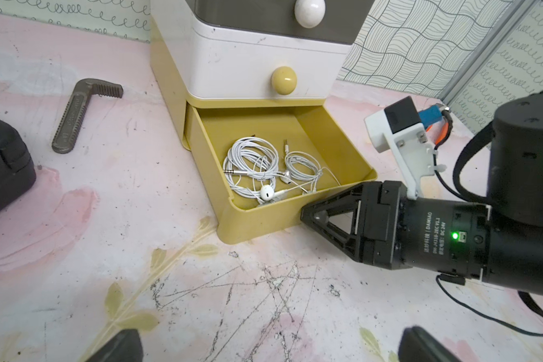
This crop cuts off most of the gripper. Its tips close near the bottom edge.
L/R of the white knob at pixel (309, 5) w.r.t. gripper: Right.
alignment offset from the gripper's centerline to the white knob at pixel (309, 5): 1 inch right, then 4 inches up.
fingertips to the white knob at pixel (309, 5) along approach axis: 9 inches.
